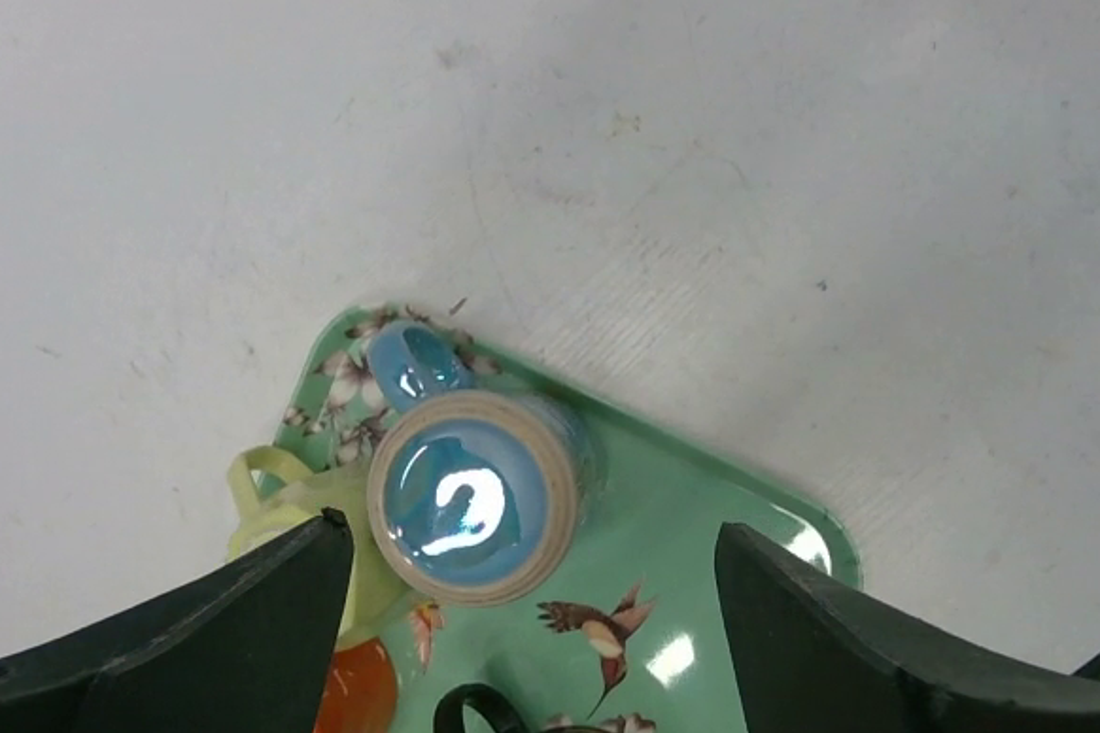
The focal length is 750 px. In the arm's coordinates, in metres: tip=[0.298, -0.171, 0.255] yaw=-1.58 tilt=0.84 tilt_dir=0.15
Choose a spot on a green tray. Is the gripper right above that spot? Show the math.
Green tray: pixel (647, 535)
Where the gripper would land: (627, 459)
Gap right in the picture ≈ 0.010 m
Gap up in the picture ≈ -0.039 m
Picture right, in the arm's axes = (cos(yaw), sin(yaw)) = (cos(-1.58), sin(-1.58)) = (-0.009, -1.000)
Picture up, in the arm's axes = (-sin(yaw), cos(yaw)) = (1.000, -0.009)
Move = gap right × picture right + gap up × picture up = 0.010 × (-0.009, -1.000) + (-0.039) × (1.000, -0.009) = (-0.039, -0.010) m
Target = tip + move = (0.298, -0.171) + (-0.039, -0.010) = (0.259, -0.181) m
Distance to move = √((-0.039)² + (-0.010)²) = 0.040 m
Lined up (within 0.02 m)? 0.040 ≥ 0.02, so no
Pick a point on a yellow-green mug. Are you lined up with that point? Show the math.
Yellow-green mug: pixel (378, 594)
Where the gripper would land: (627, 459)
Gap right in the picture ≈ -0.094 m
Gap up in the picture ≈ -0.052 m
Picture right, in the arm's axes = (cos(yaw), sin(yaw)) = (cos(-1.58), sin(-1.58)) = (-0.009, -1.000)
Picture up, in the arm's axes = (-sin(yaw), cos(yaw)) = (1.000, -0.009)
Move = gap right × picture right + gap up × picture up = -0.094 × (-0.009, -1.000) + (-0.052) × (1.000, -0.009) = (-0.051, 0.094) m
Target = tip + move = (0.298, -0.171) + (-0.051, 0.094) = (0.247, -0.077) m
Distance to move = √((-0.051)² + 0.094²) = 0.107 m
Lined up (within 0.02 m)? 0.107 ≥ 0.02, so no
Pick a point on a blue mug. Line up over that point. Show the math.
Blue mug: pixel (484, 475)
Where the gripper would land: (627, 459)
Gap right in the picture ≈ -0.042 m
Gap up in the picture ≈ 0.001 m
Picture right, in the arm's axes = (cos(yaw), sin(yaw)) = (cos(-1.58), sin(-1.58)) = (-0.009, -1.000)
Picture up, in the arm's axes = (-sin(yaw), cos(yaw)) = (1.000, -0.009)
Move = gap right × picture right + gap up × picture up = -0.042 × (-0.009, -1.000) + 0.001 × (1.000, -0.009) = (0.001, 0.042) m
Target = tip + move = (0.298, -0.171) + (0.001, 0.042) = (0.299, -0.129) m
Distance to move = √(0.001² + 0.042²) = 0.042 m
Lined up before moving (within 0.02 m)? 0.042 ≥ 0.02, so no
